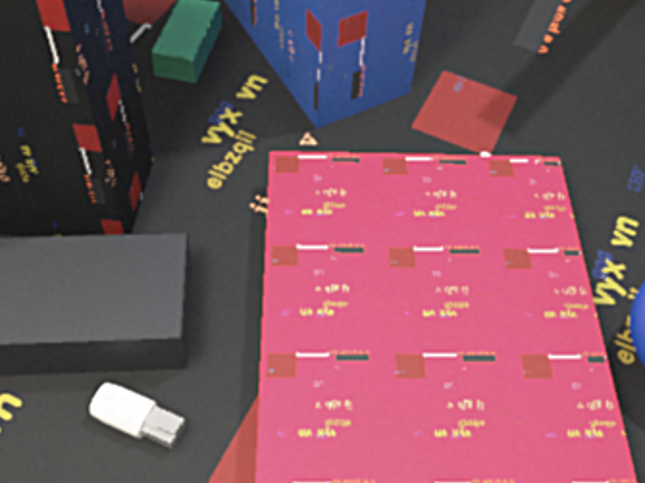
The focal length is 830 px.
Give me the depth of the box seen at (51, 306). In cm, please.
37.5cm

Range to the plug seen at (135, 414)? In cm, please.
36.8cm

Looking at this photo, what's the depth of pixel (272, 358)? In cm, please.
37.2cm

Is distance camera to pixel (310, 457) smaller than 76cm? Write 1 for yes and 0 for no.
1

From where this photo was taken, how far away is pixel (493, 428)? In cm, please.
35.8cm

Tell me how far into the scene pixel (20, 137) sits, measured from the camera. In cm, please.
36.4cm

